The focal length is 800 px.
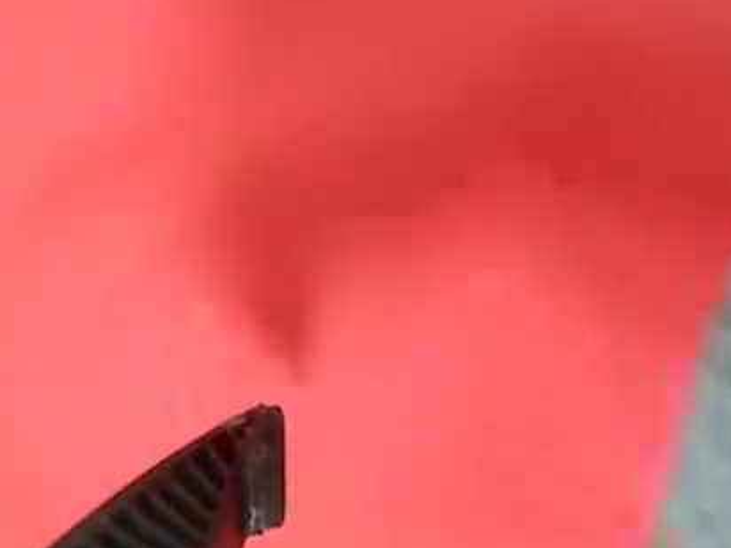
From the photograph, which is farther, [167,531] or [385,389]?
[385,389]

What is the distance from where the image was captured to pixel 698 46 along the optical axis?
0.140 m

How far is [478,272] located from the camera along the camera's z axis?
155 millimetres

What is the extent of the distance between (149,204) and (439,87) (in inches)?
2.38

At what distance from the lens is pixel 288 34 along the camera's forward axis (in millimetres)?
146

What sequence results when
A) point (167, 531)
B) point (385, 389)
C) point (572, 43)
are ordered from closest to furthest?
point (167, 531) → point (572, 43) → point (385, 389)

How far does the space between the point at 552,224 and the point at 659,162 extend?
0.021 metres

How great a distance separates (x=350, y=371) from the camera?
0.163 metres

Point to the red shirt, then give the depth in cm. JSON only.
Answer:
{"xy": [345, 195], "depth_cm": 15.3}

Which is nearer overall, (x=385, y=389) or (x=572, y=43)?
(x=572, y=43)

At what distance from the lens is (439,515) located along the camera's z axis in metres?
0.170

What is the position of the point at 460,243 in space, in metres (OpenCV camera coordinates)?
(0.018, -0.006, 0.153)

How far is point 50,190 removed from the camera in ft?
0.522

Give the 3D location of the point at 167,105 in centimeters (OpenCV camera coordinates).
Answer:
(-3.7, -3.2, 15.2)

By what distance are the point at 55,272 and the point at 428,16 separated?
0.090 m

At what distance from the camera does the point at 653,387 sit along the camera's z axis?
15.8 centimetres

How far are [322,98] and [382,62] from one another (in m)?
0.013

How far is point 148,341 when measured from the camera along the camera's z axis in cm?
16.6
